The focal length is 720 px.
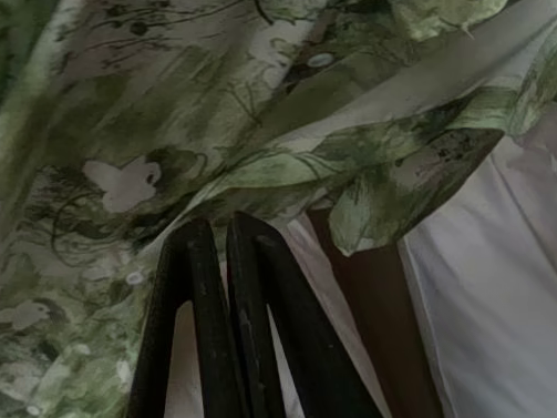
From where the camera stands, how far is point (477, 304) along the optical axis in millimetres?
1423

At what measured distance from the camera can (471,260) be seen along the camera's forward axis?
56.48 inches

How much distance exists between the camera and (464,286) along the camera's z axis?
144.3 centimetres

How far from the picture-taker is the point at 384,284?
1572 millimetres

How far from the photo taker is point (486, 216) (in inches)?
56.29

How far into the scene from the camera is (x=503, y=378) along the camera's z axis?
138.0 centimetres

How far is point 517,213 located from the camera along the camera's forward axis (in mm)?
1419
